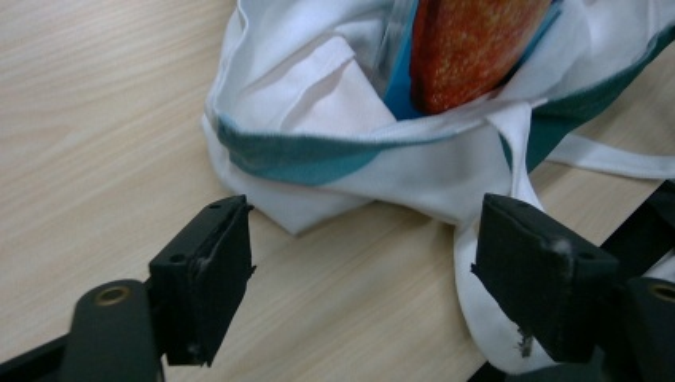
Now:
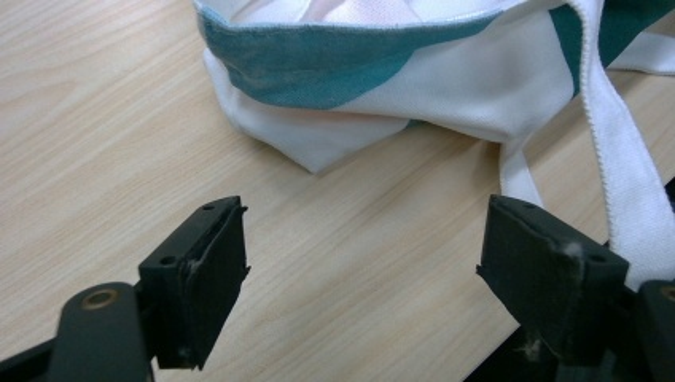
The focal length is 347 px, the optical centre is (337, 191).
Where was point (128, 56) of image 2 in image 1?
[125, 107]
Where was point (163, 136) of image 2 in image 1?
[153, 187]
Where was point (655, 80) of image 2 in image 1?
[577, 173]
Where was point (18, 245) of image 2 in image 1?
out of view
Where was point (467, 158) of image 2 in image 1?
[426, 230]
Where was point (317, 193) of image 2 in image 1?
[294, 252]
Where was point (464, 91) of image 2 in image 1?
[427, 180]
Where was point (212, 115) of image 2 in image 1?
[202, 171]
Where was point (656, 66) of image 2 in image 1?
[578, 161]
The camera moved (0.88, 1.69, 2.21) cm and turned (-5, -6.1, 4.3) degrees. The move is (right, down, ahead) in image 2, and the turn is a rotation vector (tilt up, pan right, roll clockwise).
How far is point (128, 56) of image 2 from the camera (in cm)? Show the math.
Match in image 1: (125, 107)
Lens distortion: small
Corrected for the turn = (125, 107) rotated by (5, 6.1, -4.3) degrees = (162, 94)
Disparity in y = 94 - 56 = 38 px
Pixels from centre = 94 - 191 = -97 px
Depth = (focal length * move down - pixels from centre * move ahead) / disparity = (347 * 1.69 - (-97) * 2.21) / 38 = (586.43 - (-214.37)) / 38 = 800.8 / 38 = 21.1 cm
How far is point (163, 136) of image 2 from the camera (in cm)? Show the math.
Match in image 1: (153, 187)
Lens distortion: small
Corrected for the turn = (153, 187) rotated by (5, 6.1, -4.3) degrees = (197, 169)
Disparity in x = 197 - 163 = 34 px
Pixels from centre = 197 - 337 = -140 px
Depth = (focal length * move right - pixels from centre * move ahead) / disparity = (347 * 0.88 - (-140) * 2.21) / 34 = (305.36 - (-309.4)) / 34 = 614.76 / 34 = 18.1 cm
